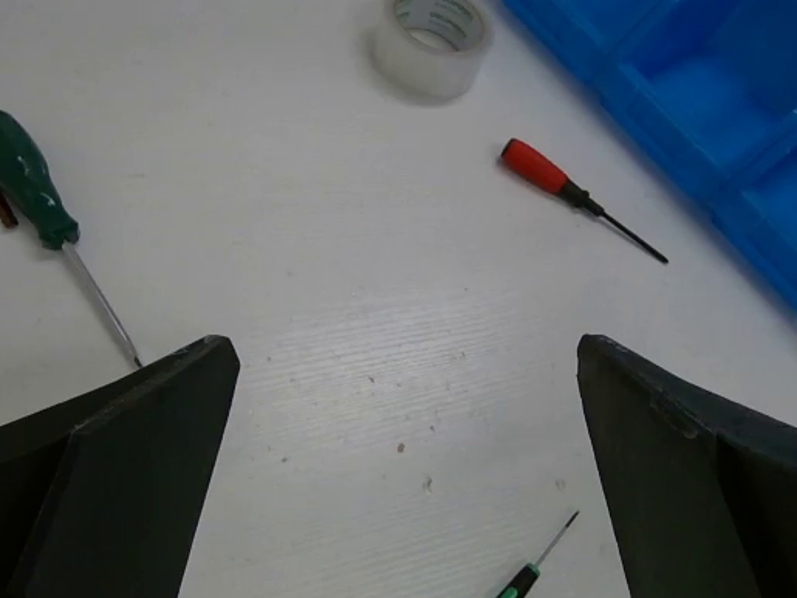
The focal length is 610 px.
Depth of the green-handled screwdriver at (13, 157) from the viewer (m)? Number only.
0.358
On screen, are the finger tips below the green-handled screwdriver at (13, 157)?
yes
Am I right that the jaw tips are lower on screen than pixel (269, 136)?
yes
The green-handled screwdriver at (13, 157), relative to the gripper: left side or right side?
left
